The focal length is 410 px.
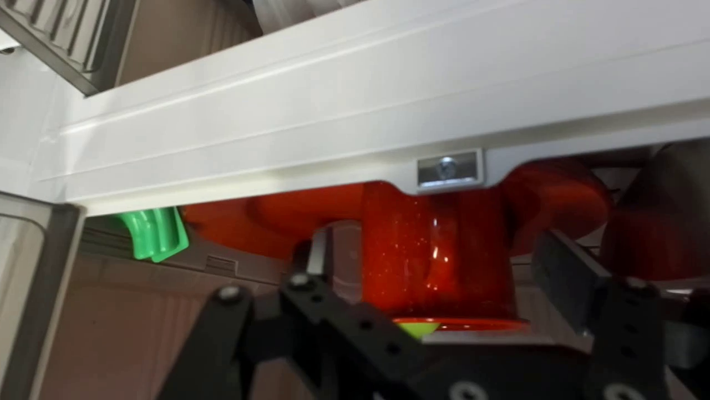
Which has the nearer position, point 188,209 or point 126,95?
point 126,95

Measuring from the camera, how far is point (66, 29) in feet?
0.677

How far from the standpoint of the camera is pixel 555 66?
110mm

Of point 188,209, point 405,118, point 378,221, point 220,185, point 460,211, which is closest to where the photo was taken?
point 405,118

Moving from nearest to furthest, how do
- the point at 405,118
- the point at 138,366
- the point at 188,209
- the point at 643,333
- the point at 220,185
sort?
the point at 643,333 → the point at 405,118 → the point at 220,185 → the point at 188,209 → the point at 138,366

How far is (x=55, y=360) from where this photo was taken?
23.2 centimetres

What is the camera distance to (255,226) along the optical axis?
303mm

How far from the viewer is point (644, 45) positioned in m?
0.102

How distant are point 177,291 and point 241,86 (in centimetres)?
20.4

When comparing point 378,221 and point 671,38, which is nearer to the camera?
point 671,38

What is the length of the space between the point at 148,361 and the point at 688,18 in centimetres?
33.4

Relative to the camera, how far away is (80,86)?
0.216 meters

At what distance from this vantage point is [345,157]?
0.440 ft

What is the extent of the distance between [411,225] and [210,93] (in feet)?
0.358

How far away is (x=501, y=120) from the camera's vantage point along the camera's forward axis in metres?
0.113

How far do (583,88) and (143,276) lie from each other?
11.21 inches

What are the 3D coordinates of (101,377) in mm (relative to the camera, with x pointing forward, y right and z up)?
(256, -160, -111)

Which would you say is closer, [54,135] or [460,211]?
[460,211]

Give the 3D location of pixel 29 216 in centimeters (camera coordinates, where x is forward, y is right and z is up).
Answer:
(19.4, -15.5, -0.7)

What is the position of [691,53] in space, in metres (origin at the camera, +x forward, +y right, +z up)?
(0.097, 0.080, 0.035)

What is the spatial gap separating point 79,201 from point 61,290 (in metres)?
0.044

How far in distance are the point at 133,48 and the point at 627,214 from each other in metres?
0.294

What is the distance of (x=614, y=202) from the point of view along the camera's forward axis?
0.679ft
